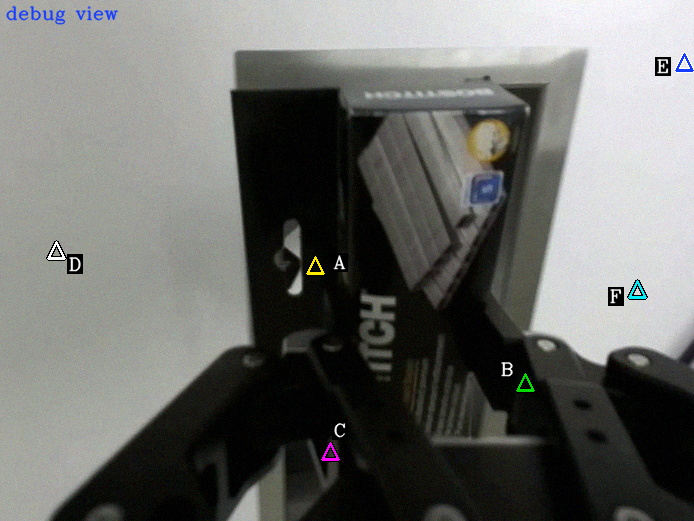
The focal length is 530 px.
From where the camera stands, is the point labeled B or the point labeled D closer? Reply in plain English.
The point labeled B, by the look of it.
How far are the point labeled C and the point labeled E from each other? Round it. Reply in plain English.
26 cm or so.
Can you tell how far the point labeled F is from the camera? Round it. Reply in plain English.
Approximately 32 cm.
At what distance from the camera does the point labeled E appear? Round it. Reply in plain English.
It's 27 cm away.
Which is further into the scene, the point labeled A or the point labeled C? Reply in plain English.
The point labeled A, it's more distant.
